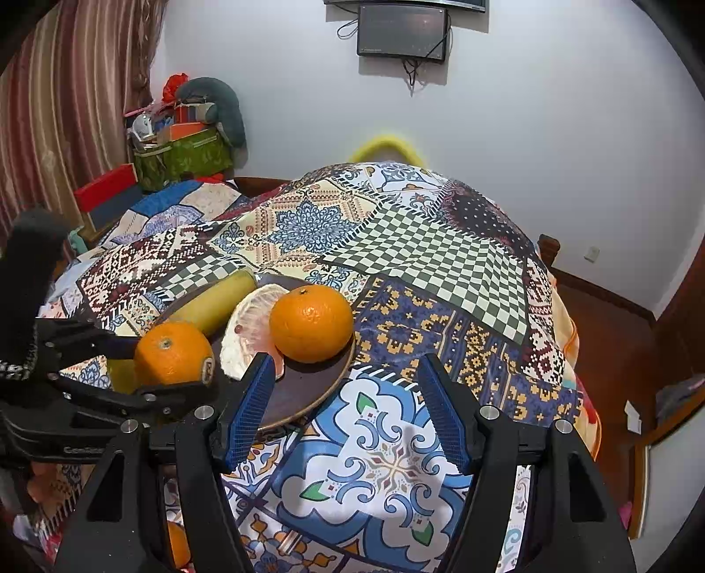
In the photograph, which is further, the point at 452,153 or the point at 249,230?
the point at 452,153

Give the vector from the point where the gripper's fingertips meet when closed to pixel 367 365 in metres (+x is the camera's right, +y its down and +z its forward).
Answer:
(0.018, 0.024, 0.090)

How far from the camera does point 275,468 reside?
0.149 m

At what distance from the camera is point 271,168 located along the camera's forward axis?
150.3 cm

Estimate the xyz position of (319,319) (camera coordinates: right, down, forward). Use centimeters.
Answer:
(-1.8, 1.9, 19.4)

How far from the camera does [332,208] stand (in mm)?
440

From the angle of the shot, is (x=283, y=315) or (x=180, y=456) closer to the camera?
(x=180, y=456)

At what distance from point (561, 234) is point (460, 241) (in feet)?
4.032

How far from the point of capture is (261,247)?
14.87 inches

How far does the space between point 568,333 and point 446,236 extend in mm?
273

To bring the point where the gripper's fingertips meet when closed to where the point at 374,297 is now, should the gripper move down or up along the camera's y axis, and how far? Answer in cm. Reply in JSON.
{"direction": "up", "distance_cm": 3.1}

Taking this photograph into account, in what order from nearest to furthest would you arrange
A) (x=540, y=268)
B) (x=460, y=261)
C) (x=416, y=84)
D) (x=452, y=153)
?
1. (x=460, y=261)
2. (x=540, y=268)
3. (x=416, y=84)
4. (x=452, y=153)

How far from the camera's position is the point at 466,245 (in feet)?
1.274

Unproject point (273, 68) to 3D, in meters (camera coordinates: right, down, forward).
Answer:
(-0.384, -1.207, 1.062)

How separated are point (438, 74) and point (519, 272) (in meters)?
1.077

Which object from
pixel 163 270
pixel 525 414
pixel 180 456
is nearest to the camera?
pixel 180 456

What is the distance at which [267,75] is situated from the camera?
3.613 feet

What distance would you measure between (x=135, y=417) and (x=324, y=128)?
147.0 cm

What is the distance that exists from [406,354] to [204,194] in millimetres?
939

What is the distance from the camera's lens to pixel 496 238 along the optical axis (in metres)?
0.409

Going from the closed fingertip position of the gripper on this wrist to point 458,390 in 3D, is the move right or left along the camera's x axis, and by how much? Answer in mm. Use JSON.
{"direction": "right", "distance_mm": 39}

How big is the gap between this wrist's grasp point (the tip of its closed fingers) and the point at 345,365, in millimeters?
73

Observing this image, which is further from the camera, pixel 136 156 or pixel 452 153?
pixel 136 156

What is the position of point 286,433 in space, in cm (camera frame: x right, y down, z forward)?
(-4.1, 9.9, 17.0)

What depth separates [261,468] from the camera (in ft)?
0.486

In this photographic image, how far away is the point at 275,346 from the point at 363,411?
90 mm

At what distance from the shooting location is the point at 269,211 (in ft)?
1.338
